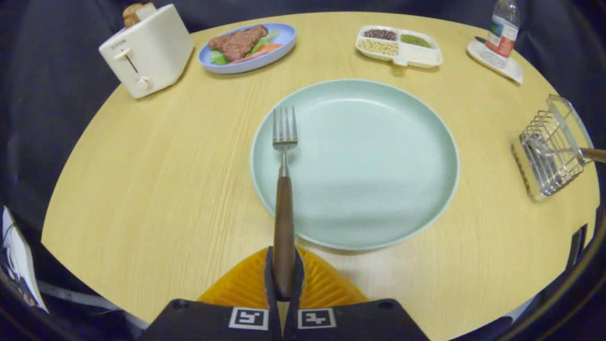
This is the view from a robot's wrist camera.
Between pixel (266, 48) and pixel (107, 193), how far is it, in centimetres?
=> around 41.6 centimetres
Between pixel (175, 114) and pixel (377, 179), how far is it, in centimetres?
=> around 31.4 centimetres
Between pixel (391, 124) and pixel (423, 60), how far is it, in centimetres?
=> around 18.8 centimetres
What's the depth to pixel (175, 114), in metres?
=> around 0.311 metres
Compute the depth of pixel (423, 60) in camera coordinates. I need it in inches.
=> around 11.6 inches
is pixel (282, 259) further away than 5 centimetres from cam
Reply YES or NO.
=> YES
